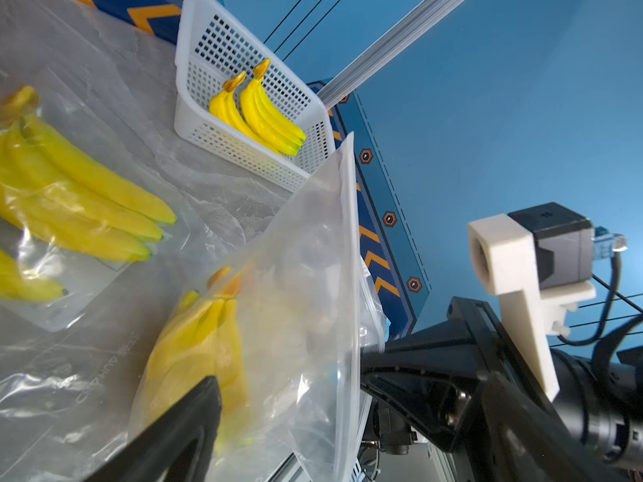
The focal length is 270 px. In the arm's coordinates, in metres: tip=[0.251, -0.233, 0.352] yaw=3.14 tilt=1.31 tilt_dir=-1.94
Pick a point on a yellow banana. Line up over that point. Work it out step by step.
Yellow banana: pixel (42, 176)
Spot straight below the gripper: (68, 433)
Error right in the image ≈ -0.129 m
Error up in the image ≈ 0.200 m
Image right, in the arm's axes = (cos(yaw), sin(yaw)) = (cos(3.14), sin(3.14)) = (-1.000, 0.002)
Image up, in the arm's axes = (-sin(yaw), cos(yaw)) = (-0.002, -1.000)
Move = error right * image right + error up * image up = -0.129 * (-1.000, 0.002) + 0.200 * (-0.002, -1.000) = (0.129, -0.200) m
New position = tip + move = (0.251, -0.233) + (0.129, -0.200) = (0.380, -0.433) m
Distance to move = sqrt(0.129^2 + (-0.200)^2) = 0.238 m
Lined up before moving (within 0.02 m)? 0.238 >= 0.02, so no
